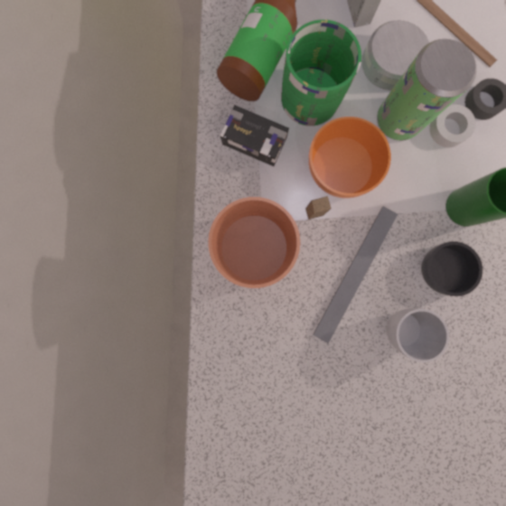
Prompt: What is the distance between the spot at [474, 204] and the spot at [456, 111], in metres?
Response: 0.145

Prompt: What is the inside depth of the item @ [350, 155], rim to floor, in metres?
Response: 0.039

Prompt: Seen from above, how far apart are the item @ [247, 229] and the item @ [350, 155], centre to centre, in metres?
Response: 0.169

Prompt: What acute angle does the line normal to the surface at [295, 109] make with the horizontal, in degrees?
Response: 2

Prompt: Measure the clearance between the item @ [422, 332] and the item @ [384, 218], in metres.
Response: 0.052

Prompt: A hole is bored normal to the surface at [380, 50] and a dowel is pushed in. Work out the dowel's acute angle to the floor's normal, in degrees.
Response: 0

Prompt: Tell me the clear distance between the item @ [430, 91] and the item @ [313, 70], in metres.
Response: 0.053

